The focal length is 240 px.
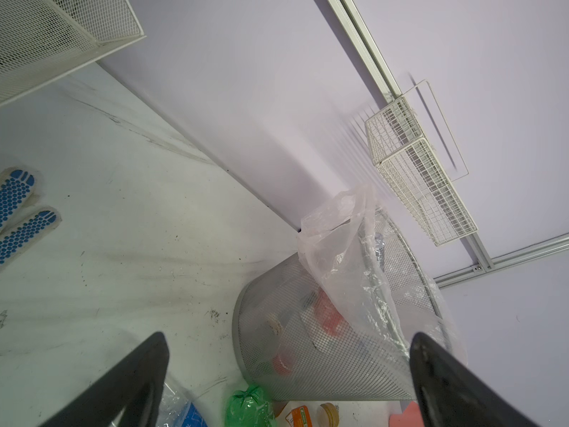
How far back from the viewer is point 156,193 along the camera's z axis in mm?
432

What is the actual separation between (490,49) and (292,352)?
0.583 metres

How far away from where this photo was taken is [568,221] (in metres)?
0.660

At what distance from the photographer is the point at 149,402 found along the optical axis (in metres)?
0.085

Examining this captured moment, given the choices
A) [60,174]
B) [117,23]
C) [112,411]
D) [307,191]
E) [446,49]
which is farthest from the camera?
[307,191]

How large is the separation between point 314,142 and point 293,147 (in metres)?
0.052

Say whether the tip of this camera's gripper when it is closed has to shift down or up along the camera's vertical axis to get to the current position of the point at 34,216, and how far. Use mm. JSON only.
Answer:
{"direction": "up", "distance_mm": 46}

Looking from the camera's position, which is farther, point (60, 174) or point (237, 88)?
point (237, 88)

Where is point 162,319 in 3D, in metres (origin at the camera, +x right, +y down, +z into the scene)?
(-0.174, 0.142, 0.353)

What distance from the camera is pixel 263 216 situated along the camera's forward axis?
2.071 ft

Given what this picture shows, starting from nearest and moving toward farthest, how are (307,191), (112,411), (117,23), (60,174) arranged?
1. (112,411)
2. (117,23)
3. (60,174)
4. (307,191)

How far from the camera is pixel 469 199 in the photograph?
635 millimetres

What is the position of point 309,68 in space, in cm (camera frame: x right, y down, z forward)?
(4.9, -26.3, 46.3)

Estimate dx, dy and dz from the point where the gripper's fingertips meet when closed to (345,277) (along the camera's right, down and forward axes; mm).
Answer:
(66, 16, 169)

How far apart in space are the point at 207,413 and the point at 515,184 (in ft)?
2.650

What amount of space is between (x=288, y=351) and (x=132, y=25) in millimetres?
439

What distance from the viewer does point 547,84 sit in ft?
1.441

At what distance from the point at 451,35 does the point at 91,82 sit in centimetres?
63.4

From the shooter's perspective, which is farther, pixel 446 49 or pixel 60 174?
pixel 446 49

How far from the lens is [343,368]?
30.7cm

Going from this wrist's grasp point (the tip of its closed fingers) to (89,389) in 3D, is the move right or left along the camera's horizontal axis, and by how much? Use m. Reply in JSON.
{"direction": "left", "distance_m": 0.056}

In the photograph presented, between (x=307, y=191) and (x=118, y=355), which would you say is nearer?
(x=118, y=355)

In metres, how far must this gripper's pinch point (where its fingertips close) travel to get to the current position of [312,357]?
0.271

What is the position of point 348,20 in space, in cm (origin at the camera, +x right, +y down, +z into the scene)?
(10.7, -30.1, 39.4)

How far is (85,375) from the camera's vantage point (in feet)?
0.890

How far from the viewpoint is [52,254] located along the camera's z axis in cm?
29.5

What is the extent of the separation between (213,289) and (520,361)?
0.847 meters
